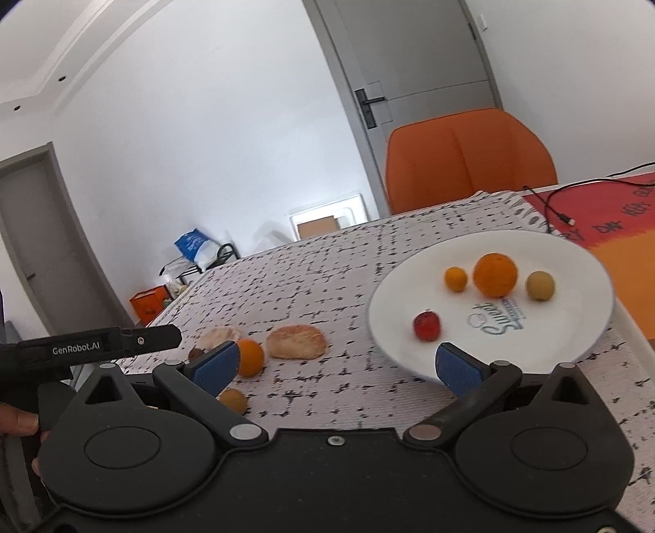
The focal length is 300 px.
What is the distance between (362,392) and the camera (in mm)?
221

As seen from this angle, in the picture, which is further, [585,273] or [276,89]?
[276,89]

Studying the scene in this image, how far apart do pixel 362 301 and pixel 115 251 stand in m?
2.789

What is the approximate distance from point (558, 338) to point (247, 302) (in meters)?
0.383

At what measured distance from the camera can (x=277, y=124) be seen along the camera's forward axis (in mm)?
1633

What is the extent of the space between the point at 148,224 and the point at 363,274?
2.290 metres

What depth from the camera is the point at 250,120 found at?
164.2cm

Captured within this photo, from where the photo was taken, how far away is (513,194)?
1.466 ft

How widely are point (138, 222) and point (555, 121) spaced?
2740mm

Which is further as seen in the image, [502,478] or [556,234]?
[556,234]

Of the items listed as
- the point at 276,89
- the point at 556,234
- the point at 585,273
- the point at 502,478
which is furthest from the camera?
the point at 276,89

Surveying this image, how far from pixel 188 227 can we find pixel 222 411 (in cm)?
226.0

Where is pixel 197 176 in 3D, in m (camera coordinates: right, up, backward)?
(-0.940, 0.636, -1.852)

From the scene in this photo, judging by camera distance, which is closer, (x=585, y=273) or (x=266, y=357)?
(x=585, y=273)

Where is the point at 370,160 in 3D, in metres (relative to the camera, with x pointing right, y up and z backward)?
(0.190, 0.621, -1.640)

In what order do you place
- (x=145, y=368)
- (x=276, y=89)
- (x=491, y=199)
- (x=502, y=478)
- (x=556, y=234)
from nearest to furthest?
(x=502, y=478) < (x=556, y=234) < (x=145, y=368) < (x=491, y=199) < (x=276, y=89)

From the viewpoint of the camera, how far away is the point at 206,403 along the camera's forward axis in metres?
0.066

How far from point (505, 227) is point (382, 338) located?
272 millimetres

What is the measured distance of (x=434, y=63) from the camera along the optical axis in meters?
1.325

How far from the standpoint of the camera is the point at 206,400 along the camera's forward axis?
66 millimetres

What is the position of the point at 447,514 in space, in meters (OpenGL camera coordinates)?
(0.017, -0.038, -0.034)

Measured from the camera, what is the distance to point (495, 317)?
0.232m

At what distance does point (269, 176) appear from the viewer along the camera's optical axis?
1788 mm
